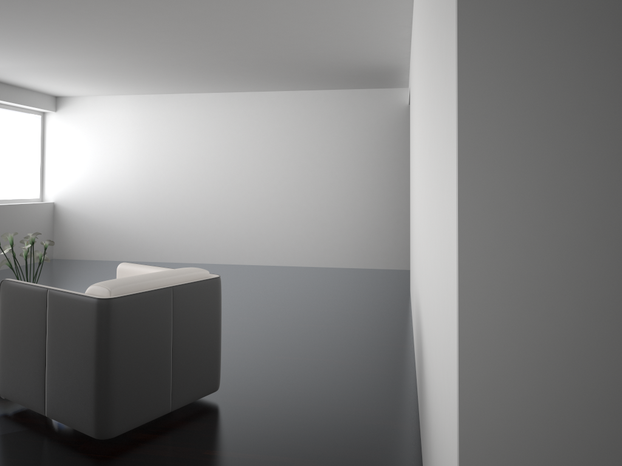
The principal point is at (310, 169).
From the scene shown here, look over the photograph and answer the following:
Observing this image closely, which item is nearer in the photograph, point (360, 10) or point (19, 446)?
point (19, 446)

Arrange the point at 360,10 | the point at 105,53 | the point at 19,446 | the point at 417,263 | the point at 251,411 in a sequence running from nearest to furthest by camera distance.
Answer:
the point at 19,446 < the point at 251,411 < the point at 417,263 < the point at 360,10 < the point at 105,53

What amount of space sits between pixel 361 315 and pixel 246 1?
2.82 meters

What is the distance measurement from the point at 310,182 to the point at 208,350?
15.9 feet

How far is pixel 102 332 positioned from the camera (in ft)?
7.62

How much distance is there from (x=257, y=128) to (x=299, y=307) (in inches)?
132

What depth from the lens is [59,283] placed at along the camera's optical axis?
619cm

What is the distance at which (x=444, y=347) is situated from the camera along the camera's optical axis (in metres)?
1.06

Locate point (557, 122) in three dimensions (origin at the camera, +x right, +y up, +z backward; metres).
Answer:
(0.37, 0.07, -0.80)

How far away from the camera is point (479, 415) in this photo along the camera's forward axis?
2.64 ft

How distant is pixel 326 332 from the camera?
418 cm

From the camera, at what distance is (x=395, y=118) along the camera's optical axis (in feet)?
24.2

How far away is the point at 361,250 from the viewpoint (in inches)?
292

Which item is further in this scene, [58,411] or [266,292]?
[266,292]

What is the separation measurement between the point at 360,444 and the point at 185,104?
630 cm

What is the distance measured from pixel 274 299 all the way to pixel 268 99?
3281 mm

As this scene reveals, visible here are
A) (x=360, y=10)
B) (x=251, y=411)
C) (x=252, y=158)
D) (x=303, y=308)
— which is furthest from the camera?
(x=252, y=158)

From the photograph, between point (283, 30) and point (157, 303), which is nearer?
point (157, 303)

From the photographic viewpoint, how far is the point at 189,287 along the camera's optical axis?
271 cm

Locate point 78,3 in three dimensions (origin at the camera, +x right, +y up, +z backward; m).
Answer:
(-1.73, 1.23, -3.99)

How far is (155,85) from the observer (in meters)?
7.31

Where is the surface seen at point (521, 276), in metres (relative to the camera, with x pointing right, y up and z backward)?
(0.32, -0.16, -0.80)

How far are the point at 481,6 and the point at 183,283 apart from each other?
7.30 feet
